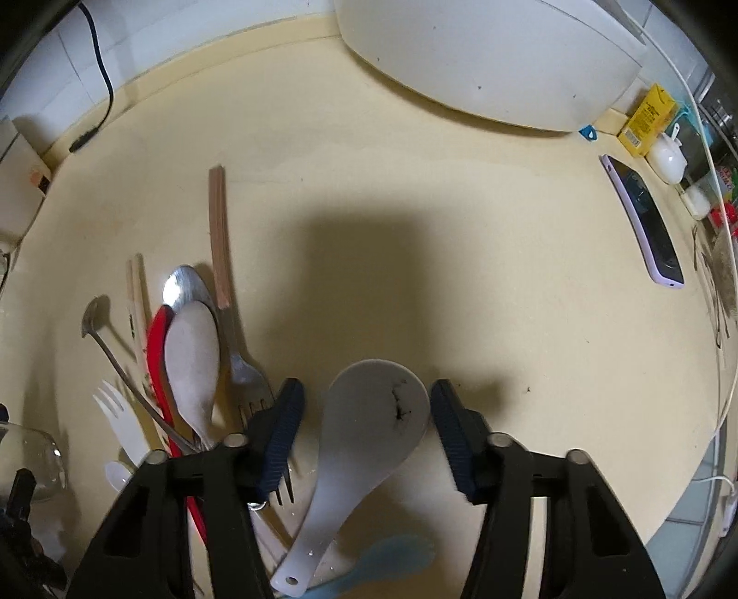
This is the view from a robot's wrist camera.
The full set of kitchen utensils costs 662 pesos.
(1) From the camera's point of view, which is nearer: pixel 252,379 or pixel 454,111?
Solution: pixel 252,379
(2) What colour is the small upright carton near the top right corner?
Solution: The carton is yellow.
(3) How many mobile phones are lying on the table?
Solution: Just one.
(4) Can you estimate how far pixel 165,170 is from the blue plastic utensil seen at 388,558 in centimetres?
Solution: 30.4
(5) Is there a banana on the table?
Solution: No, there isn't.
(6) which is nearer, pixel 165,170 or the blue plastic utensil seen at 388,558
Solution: blue plastic utensil seen at 388,558
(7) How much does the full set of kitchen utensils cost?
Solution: The full set costs 662 pesos.
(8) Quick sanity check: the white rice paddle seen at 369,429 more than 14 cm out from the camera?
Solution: Nope
